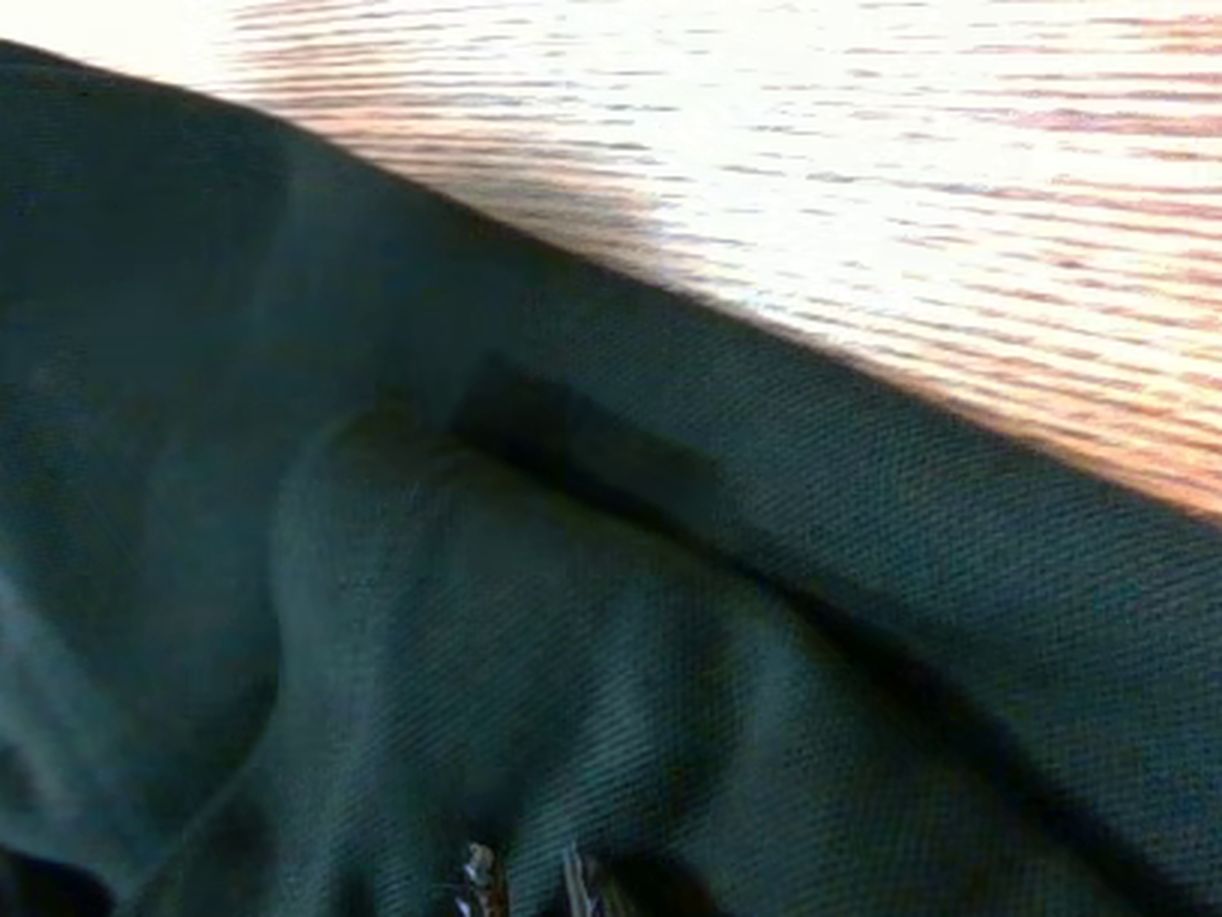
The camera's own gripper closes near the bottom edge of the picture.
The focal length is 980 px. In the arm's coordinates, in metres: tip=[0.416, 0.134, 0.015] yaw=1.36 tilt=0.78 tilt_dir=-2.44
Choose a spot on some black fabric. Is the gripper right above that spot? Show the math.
Black fabric: at (381, 549)
Spot straight below the gripper: (682, 837)
Gap right in the image ~ -0.021 m
Gap up in the image ~ 0.033 m
Image right, in the arm's axes = (cos(yaw), sin(yaw)) = (cos(1.36), sin(1.36)) = (0.209, 0.978)
Image up, in the arm's axes = (-sin(yaw), cos(yaw)) = (-0.978, 0.209)
Move = gap right * image right + gap up * image up = -0.021 * (0.209, 0.978) + 0.033 * (-0.978, 0.209) = (-0.037, -0.014) m
New position = tip + move = (0.416, 0.134) + (-0.037, -0.014) = (0.379, 0.120) m
Distance to move = sqrt((-0.037)**2 + (-0.014)**2) = 0.040 m
Lined up (within 0.02 m)? 0.040 >= 0.02, so no
